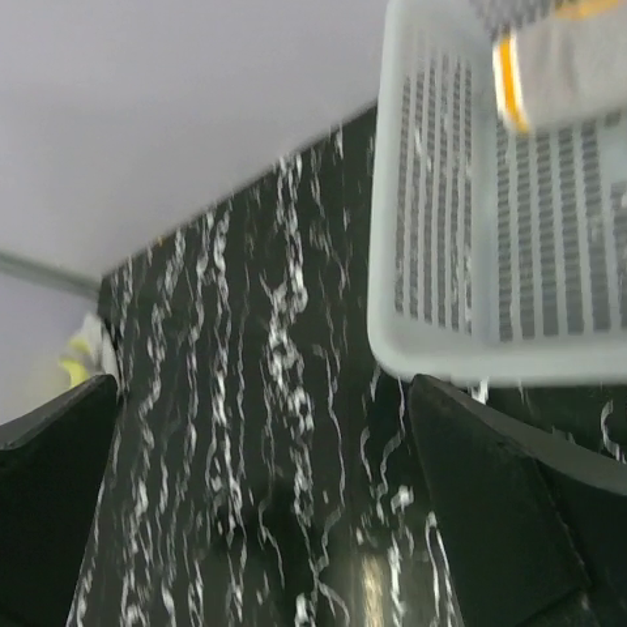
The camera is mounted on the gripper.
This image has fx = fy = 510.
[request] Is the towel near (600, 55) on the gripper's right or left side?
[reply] right
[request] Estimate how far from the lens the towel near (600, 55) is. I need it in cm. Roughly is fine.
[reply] 33
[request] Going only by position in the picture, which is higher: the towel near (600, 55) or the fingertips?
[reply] the towel near (600, 55)
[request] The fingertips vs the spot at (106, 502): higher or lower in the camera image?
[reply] higher
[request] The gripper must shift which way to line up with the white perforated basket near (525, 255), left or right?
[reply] right
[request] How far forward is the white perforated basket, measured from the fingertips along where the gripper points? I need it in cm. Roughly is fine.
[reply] 20
